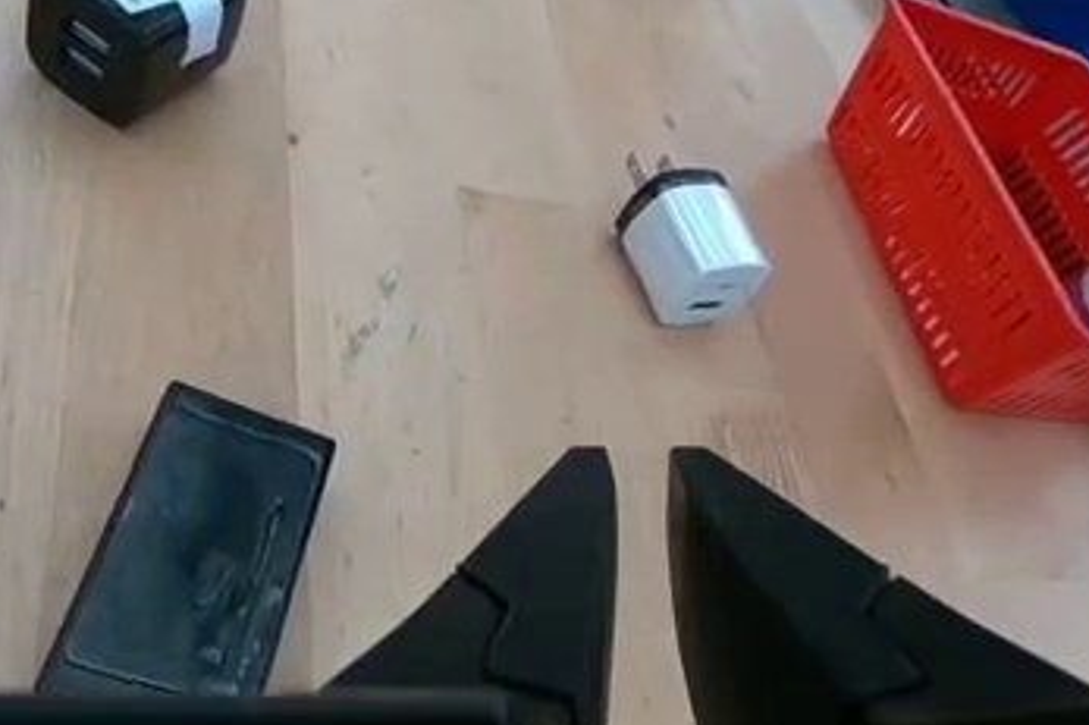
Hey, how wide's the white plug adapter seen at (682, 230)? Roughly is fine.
My estimate is 3 cm.
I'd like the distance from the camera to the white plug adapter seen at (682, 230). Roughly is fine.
It's 28 cm away.
